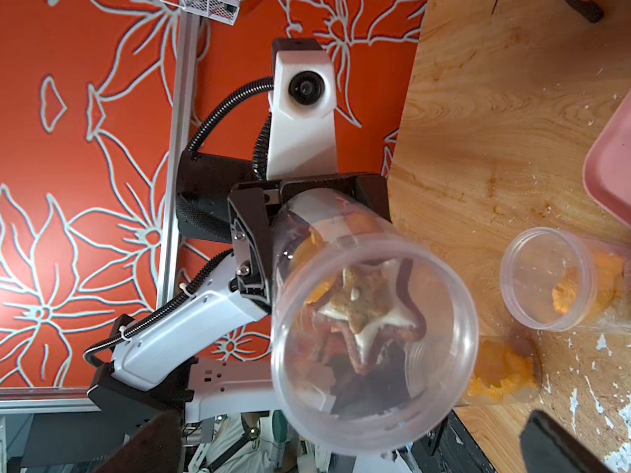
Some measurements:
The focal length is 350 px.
Which way should a virtual pan shift the view, right or left, so that the lid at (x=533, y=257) drifts toward the centre? Return JSON. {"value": "right"}
Starting from the middle of the photo, should the arm slide left or right to touch the lid? Return JSON. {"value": "right"}
